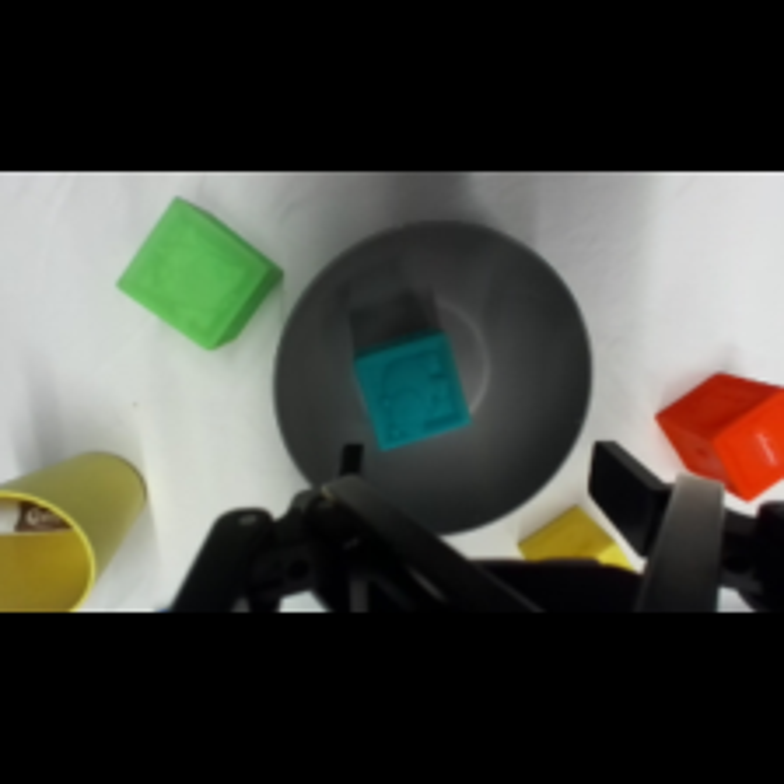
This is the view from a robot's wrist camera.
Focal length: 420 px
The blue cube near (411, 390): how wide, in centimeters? About 5.3 cm
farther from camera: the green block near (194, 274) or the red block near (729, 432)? The red block
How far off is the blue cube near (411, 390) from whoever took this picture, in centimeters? About 24.4 cm
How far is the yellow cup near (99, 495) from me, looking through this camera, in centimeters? About 24.2 cm
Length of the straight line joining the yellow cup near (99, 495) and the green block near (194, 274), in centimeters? About 13.9 cm
